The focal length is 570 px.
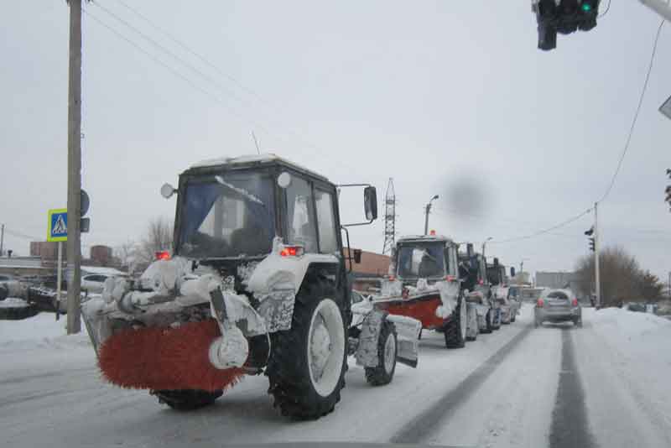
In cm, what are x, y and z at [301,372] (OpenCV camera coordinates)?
(-29, 127, 484)

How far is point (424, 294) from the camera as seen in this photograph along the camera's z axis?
11.8 metres

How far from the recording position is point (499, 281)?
2077 centimetres

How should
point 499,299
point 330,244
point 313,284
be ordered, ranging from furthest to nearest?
point 499,299, point 330,244, point 313,284

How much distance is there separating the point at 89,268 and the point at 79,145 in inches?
588

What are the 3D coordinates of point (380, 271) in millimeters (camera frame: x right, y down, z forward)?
(2967, 3133, 37375)

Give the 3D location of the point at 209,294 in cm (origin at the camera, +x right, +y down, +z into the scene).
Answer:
(-95, 52, 423)

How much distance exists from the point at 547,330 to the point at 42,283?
62.7 ft

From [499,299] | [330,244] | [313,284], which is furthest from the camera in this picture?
[499,299]

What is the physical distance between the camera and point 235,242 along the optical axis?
18.3 feet

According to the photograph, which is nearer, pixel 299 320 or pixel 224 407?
pixel 299 320

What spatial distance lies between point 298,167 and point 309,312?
1655 millimetres

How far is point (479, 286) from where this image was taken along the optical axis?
56.4ft

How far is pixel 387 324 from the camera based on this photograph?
24.1 feet

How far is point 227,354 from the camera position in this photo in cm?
416

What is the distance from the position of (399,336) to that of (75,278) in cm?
774

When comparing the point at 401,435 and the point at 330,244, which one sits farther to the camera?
the point at 330,244

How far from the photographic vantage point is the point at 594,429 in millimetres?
5098

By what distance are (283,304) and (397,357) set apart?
142 inches

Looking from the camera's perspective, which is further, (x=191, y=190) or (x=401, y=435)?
(x=191, y=190)

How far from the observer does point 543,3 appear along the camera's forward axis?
22.3 ft

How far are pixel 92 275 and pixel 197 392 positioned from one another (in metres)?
20.3

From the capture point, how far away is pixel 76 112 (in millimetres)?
12320
